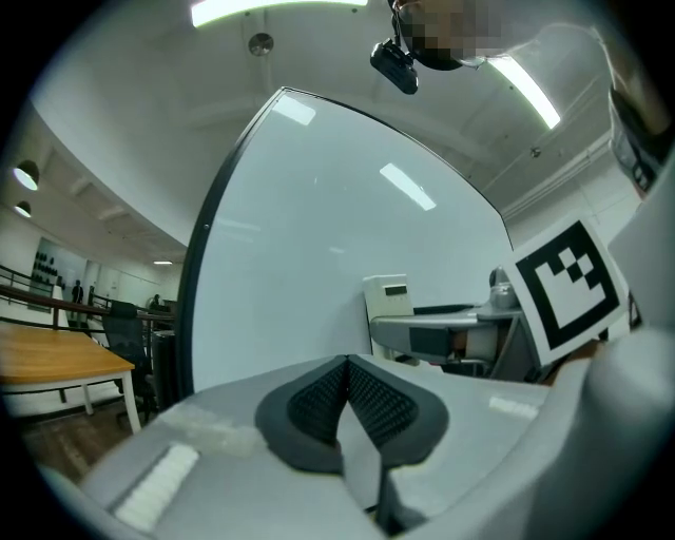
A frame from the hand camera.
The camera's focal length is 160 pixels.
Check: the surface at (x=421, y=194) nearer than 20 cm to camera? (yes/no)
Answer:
no
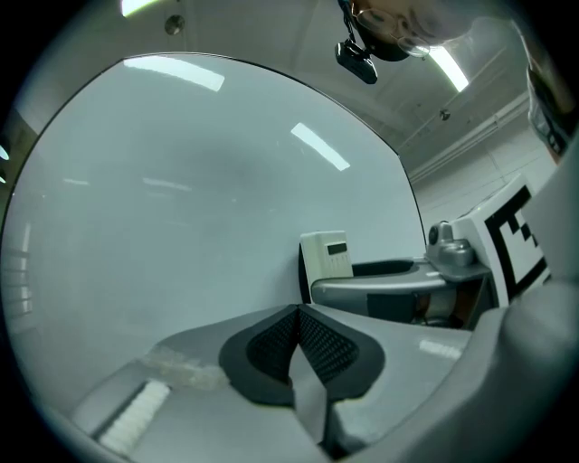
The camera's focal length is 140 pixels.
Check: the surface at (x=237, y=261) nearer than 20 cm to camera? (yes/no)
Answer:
yes
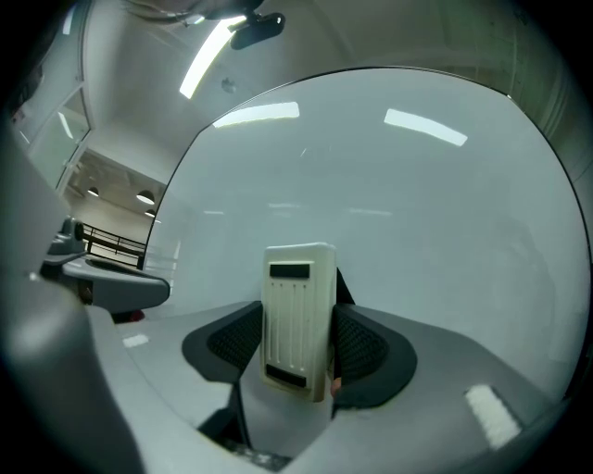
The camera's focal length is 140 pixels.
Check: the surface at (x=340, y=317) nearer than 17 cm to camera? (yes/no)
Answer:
yes
